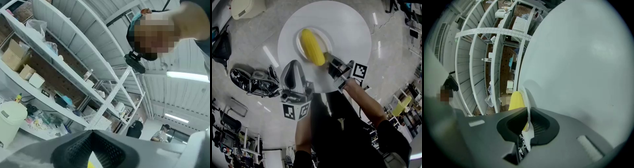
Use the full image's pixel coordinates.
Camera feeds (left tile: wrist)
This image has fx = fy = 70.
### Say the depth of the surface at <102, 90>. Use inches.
The depth is 70.3 in.

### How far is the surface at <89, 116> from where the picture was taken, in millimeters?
It's roughly 1055 mm from the lens.

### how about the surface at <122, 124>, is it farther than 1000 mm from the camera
Yes

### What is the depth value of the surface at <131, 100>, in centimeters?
It's about 151.3 cm away.

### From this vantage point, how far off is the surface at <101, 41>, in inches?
Close to 49.5 in.

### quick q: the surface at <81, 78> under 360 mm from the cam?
No

